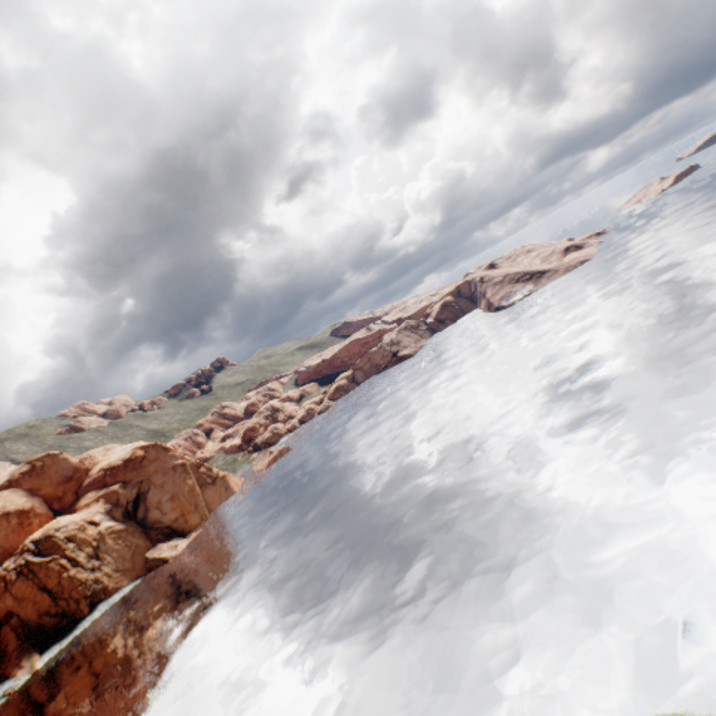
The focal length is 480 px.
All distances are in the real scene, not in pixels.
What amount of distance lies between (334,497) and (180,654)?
2576 cm

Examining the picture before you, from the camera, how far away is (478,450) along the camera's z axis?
57.5 metres

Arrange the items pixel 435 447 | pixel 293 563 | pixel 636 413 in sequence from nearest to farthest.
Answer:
pixel 636 413
pixel 293 563
pixel 435 447

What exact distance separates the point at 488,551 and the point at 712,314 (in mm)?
39762

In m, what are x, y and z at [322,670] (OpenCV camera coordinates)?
(-2.87, 22.49, 36.82)

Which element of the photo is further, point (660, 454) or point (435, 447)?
point (435, 447)

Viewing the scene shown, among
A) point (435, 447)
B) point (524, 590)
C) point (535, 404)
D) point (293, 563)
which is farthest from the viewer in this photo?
point (435, 447)

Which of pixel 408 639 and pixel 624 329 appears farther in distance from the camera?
pixel 624 329

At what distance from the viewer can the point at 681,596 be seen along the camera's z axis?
27.7 metres

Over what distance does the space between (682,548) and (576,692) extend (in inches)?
417

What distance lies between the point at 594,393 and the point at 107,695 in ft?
198

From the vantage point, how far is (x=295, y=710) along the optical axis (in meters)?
34.5

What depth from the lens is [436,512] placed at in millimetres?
49286

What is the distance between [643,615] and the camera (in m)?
27.7

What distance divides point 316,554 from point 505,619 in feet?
89.4

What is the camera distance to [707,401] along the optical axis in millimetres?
42445

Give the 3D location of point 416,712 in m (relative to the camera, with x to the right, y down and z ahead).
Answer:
(3.03, 19.89, 29.50)

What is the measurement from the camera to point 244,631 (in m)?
47.8

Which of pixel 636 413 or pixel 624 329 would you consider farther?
pixel 624 329

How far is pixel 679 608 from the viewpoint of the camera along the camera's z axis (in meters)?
27.1

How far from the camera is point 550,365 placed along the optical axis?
7099 cm

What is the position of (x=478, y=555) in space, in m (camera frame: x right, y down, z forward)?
(9.01, 15.08, 39.56)

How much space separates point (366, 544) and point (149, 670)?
26218mm
